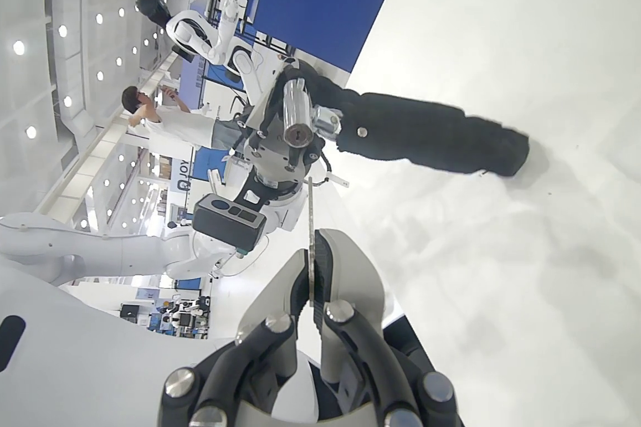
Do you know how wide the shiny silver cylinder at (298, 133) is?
18 mm
